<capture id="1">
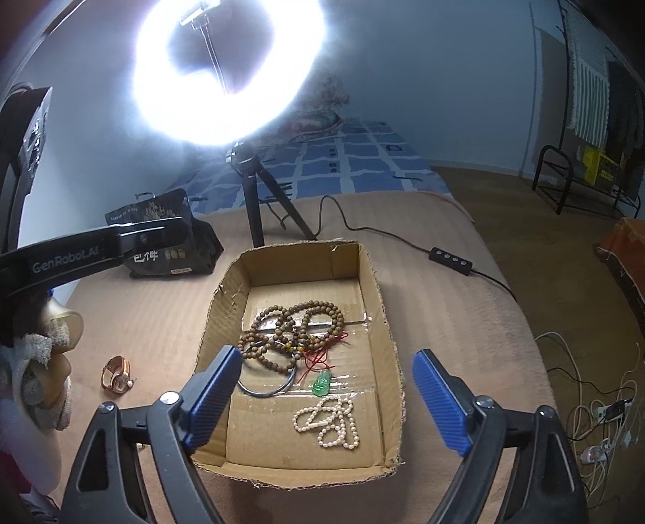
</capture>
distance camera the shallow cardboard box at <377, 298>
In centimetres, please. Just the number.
24.5

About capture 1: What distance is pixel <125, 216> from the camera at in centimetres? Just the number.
33.7

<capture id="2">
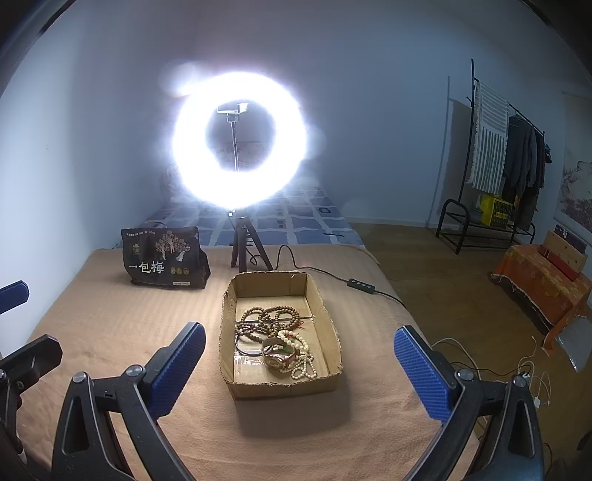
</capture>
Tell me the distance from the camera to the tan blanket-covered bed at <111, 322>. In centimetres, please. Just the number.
36.9

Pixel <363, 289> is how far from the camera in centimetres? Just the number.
54.3

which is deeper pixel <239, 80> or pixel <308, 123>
pixel <308, 123>

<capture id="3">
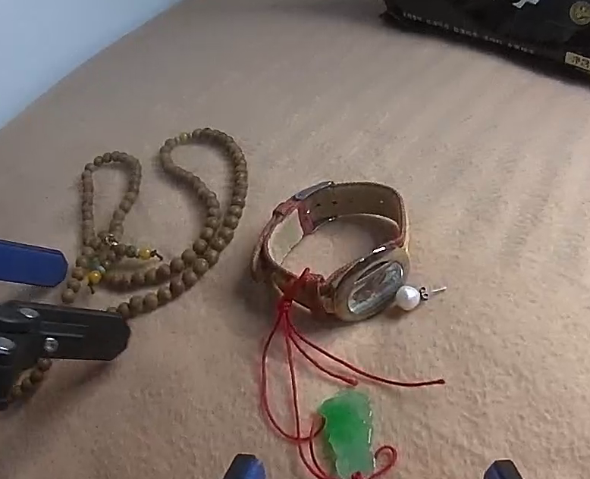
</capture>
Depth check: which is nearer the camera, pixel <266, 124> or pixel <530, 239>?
pixel <530, 239>

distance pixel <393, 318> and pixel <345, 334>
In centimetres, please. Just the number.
1.8

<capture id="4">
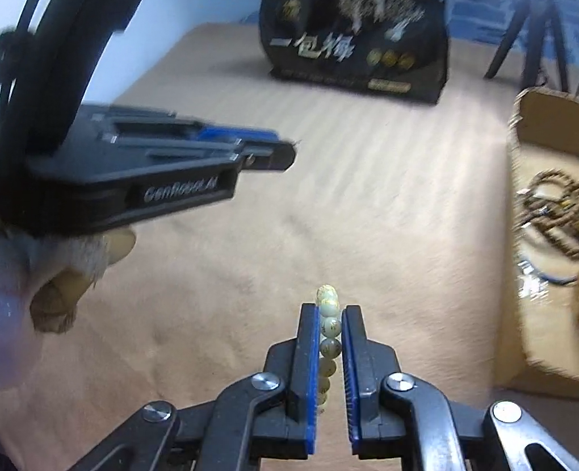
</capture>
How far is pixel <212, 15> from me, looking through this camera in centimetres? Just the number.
64.0

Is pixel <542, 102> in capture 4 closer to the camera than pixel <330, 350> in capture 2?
yes

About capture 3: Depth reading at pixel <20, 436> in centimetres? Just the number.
16.8

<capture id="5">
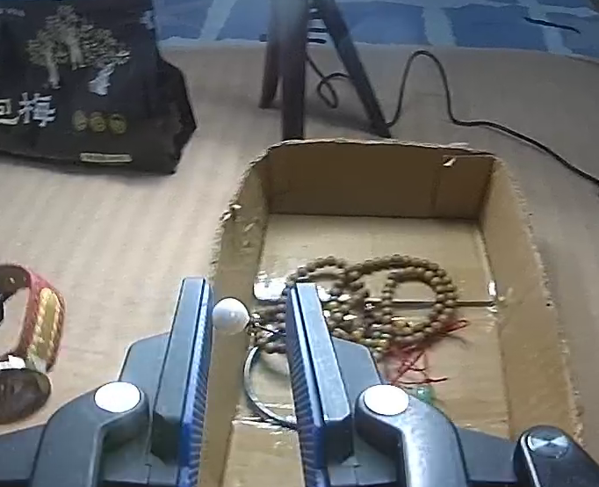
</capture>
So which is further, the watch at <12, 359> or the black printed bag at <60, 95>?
black printed bag

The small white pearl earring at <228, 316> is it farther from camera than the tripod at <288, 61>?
no

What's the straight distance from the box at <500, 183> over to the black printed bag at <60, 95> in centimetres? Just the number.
34.9

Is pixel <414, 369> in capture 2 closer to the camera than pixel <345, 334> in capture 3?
yes

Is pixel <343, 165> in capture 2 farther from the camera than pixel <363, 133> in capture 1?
yes

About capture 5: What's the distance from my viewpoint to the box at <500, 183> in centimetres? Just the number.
33.9

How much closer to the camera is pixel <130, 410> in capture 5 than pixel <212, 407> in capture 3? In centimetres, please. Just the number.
8.2

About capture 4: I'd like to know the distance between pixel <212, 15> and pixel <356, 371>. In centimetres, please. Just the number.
78.0

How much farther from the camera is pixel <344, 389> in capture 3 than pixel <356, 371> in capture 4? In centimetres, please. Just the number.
6.8

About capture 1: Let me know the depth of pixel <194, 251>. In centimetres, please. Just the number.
35.5

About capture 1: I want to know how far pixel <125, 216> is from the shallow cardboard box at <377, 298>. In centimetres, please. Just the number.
45.3

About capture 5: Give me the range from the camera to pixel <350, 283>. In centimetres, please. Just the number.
34.0

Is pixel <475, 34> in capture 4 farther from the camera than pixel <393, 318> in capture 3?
yes

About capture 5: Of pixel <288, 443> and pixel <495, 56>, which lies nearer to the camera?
pixel <288, 443>

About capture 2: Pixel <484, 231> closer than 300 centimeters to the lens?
yes

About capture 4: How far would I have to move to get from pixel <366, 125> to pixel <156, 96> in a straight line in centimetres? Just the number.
33.4

